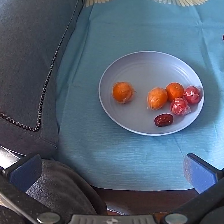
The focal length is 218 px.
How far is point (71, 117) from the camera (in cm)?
37.9
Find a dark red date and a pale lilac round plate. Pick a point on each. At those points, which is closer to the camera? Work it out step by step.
Dark red date: at (163, 120), depth ≈ 36.3 cm
Pale lilac round plate: at (140, 62), depth ≈ 44.6 cm
Compare the depths: 36.3 < 44.6
Closer: dark red date
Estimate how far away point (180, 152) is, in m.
0.347
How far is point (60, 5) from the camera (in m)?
0.468
